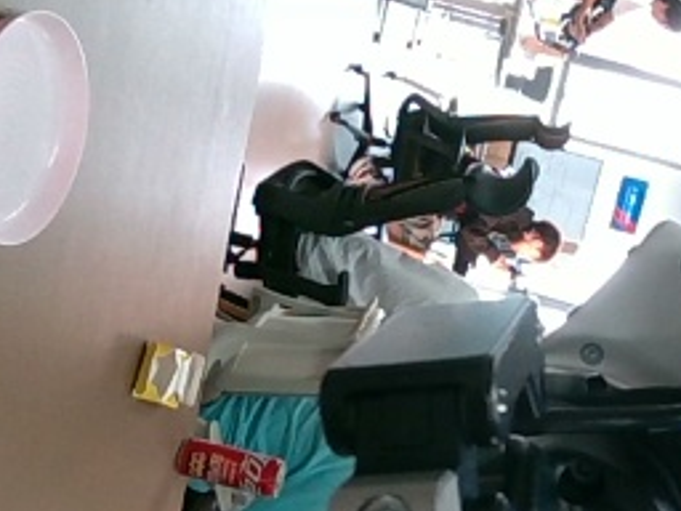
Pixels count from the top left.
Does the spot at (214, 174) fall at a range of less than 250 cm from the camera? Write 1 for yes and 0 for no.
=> 1
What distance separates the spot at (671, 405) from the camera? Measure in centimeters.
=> 22.2 cm.
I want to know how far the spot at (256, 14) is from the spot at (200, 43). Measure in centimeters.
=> 17.3 cm.
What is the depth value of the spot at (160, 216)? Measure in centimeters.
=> 119.7 cm.
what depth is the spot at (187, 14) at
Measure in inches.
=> 45.3 in.
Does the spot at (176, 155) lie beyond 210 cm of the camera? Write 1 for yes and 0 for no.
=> 0
